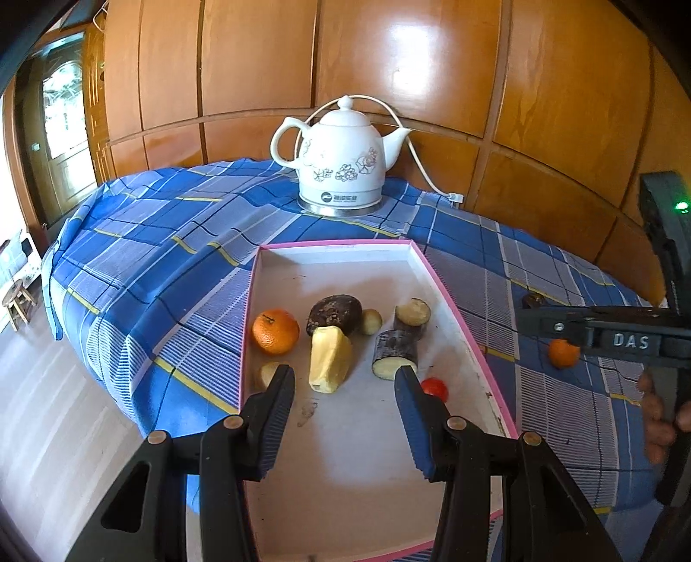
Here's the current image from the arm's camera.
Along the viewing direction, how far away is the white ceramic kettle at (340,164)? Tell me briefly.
Around 36.3 centimeters.

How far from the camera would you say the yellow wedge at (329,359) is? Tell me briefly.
It's about 18.5 centimeters away.

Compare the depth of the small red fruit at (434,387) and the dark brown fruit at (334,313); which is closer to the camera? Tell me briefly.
The small red fruit, I think.

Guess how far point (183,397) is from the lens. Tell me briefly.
The depth is 18.4 centimeters.

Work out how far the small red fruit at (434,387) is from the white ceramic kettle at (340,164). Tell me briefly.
About 33.3 centimeters apart.

